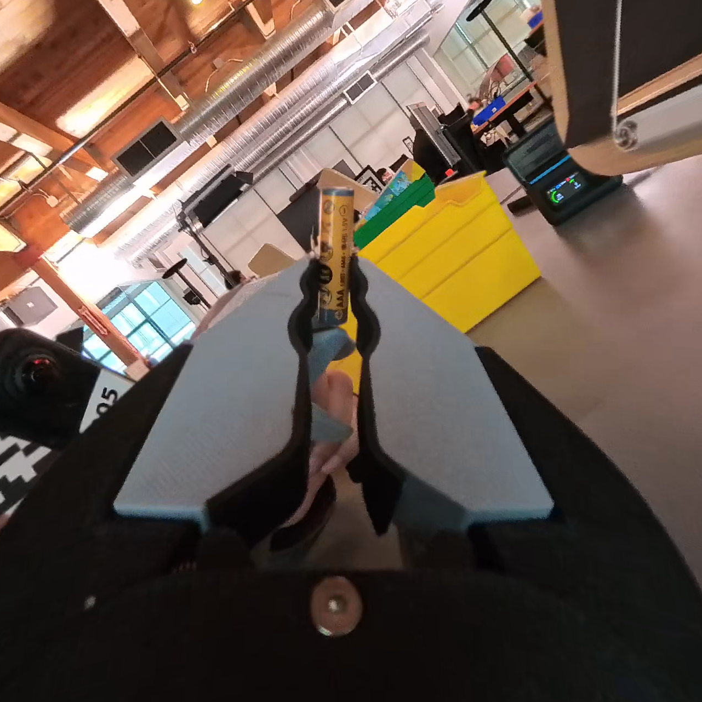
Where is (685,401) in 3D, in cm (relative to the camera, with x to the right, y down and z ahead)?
(13.5, 1.8, 18.8)

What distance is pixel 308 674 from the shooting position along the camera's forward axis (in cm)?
4.9

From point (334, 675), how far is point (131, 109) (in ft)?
19.10

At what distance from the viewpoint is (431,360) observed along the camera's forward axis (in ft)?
0.31

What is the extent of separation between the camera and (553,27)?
0.787 ft

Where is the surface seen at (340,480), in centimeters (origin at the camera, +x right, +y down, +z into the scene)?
(-0.9, 9.2, 34.1)

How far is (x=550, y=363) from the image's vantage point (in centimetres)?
27.2

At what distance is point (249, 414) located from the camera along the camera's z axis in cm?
8.0

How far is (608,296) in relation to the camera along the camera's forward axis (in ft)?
0.94

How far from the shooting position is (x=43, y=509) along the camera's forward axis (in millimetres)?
64

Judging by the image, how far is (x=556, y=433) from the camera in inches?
3.13

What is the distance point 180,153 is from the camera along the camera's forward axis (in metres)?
4.35

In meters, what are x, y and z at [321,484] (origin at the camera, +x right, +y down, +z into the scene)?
(-0.017, 0.072, 0.257)
